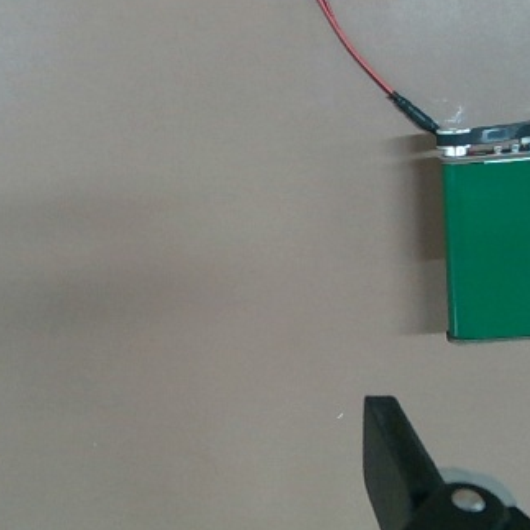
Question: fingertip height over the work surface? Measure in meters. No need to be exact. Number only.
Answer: 0.43

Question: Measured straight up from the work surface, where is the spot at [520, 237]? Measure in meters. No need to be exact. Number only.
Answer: 0.07

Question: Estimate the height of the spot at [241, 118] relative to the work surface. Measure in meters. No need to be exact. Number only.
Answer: 0.00

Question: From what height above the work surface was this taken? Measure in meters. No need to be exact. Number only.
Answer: 0.58

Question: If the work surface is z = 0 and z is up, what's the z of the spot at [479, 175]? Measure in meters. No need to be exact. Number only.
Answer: 0.07

